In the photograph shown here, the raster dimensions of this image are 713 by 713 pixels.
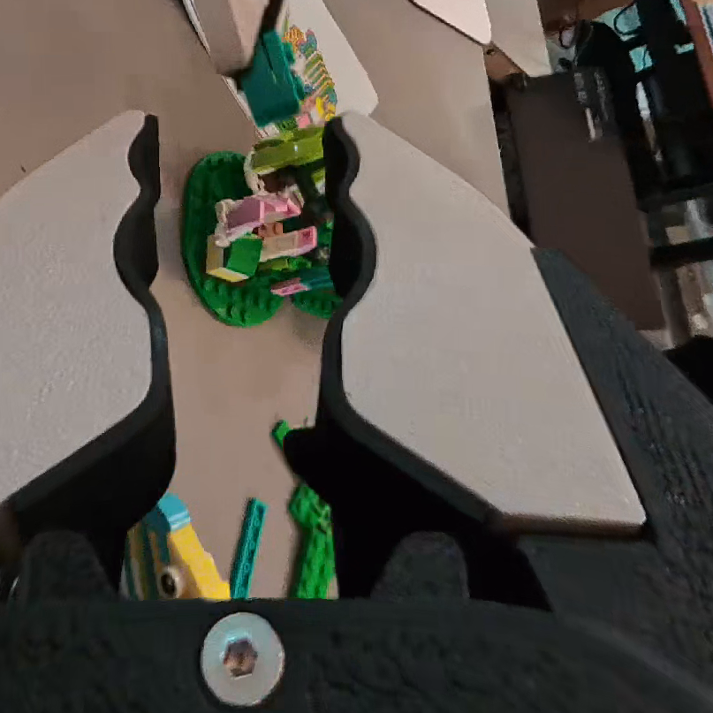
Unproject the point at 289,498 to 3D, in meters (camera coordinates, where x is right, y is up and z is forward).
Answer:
(-0.031, -0.053, 0.321)

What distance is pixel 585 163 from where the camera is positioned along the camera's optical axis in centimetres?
67.2

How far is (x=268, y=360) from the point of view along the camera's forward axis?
12.56 inches

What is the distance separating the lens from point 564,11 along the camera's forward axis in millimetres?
2830

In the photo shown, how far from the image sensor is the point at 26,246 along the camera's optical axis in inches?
3.46

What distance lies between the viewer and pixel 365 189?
10.3 centimetres

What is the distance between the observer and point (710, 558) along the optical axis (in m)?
0.072

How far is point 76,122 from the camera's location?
242 millimetres

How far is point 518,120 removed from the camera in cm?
68.5

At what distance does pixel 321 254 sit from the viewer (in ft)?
1.008
